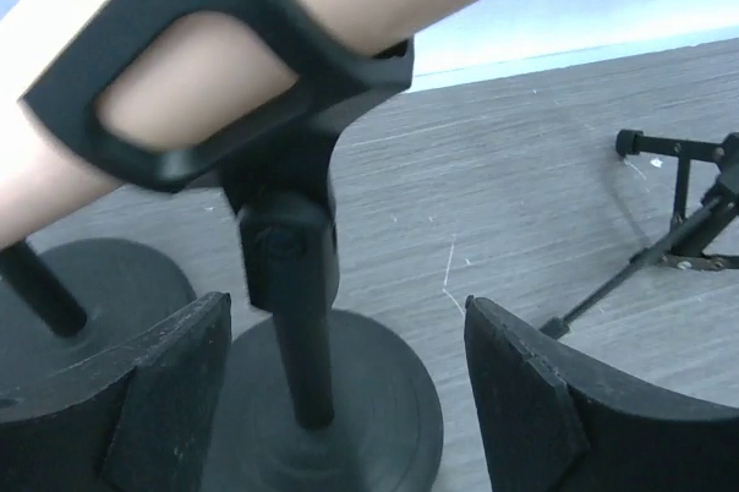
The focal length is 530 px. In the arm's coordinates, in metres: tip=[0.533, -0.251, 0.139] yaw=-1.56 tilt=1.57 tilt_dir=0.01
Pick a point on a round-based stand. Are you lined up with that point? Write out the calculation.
Round-based stand: at (308, 351)
Spot straight below the gripper: (346, 428)
Gap right in the image ≈ -0.012 m
Gap up in the image ≈ -0.004 m
Image right, in the arm's axes = (cos(yaw), sin(yaw)) = (cos(-1.56), sin(-1.56)) = (0.011, -1.000)
Image up, in the arm's axes = (-sin(yaw), cos(yaw)) = (1.000, 0.011)
Move = gap right * image right + gap up * image up = -0.012 * (0.011, -1.000) + (-0.004) * (1.000, 0.011) = (-0.004, 0.012) m
Goal = tip + move = (0.533, -0.251) + (-0.004, 0.012) = (0.529, -0.239) m
Distance to move = sqrt((-0.004)^2 + 0.012^2) = 0.013 m
Lined up (within 0.02 m)? 0.013 < 0.02, so yes
